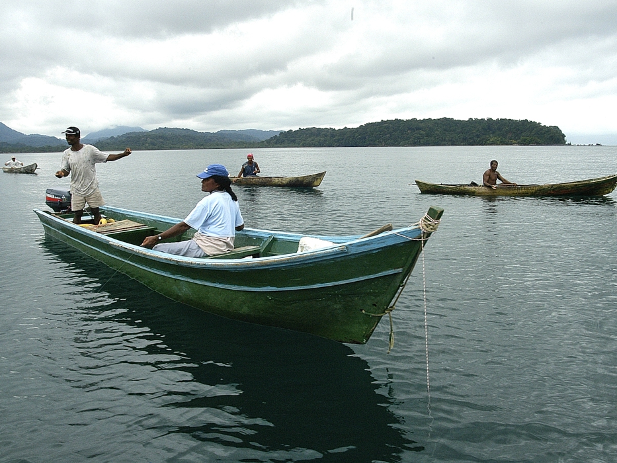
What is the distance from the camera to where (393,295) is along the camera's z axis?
5630 millimetres

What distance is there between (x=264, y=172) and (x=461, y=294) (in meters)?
44.8

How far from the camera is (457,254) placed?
1182 cm

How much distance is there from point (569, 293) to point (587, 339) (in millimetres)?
2111

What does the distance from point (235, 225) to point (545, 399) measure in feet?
18.0

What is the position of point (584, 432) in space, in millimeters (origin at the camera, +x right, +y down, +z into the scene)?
(3012, 2199, 4760)

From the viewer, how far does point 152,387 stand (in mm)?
5870

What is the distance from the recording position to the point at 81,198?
10817 mm

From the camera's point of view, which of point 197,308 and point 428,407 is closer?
point 428,407

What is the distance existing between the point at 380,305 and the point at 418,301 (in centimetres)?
313

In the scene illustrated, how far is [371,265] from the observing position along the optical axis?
5.42 meters

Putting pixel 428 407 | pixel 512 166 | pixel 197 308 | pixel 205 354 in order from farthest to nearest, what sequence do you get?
pixel 512 166, pixel 197 308, pixel 205 354, pixel 428 407

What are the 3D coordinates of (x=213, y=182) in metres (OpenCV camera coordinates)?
(-1.56, -0.80, 7.18)

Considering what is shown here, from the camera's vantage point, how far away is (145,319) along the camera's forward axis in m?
8.15

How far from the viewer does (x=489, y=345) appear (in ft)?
21.9

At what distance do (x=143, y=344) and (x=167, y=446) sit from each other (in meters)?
2.73

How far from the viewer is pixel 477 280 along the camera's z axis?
9643 mm

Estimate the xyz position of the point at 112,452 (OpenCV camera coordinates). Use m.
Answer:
(-2.08, 2.34, 4.62)

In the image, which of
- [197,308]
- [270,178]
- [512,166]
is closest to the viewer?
[197,308]

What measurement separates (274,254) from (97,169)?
223ft

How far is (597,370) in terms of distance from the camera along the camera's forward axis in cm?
596

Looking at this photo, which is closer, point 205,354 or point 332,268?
point 332,268

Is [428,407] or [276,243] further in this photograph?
[276,243]
